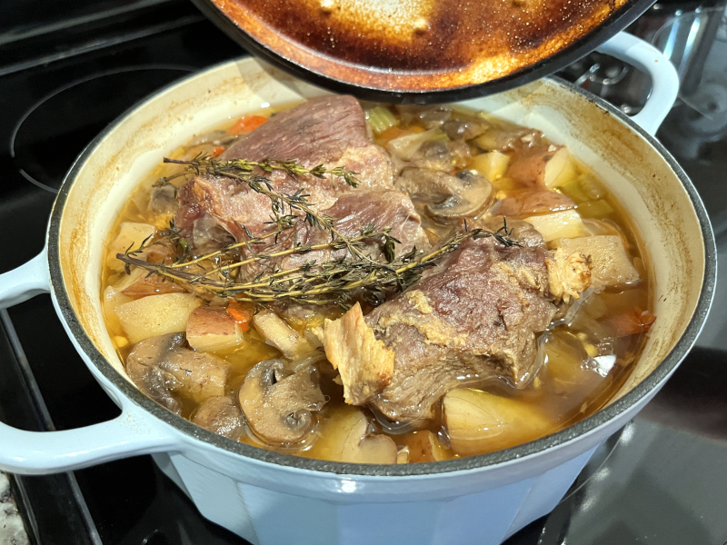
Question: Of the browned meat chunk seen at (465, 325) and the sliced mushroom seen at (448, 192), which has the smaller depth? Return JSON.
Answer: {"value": "browned meat chunk"}

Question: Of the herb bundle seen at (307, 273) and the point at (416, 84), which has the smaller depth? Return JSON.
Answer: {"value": "herb bundle seen at (307, 273)"}

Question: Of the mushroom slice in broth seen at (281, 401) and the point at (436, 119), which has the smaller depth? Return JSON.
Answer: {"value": "mushroom slice in broth seen at (281, 401)"}

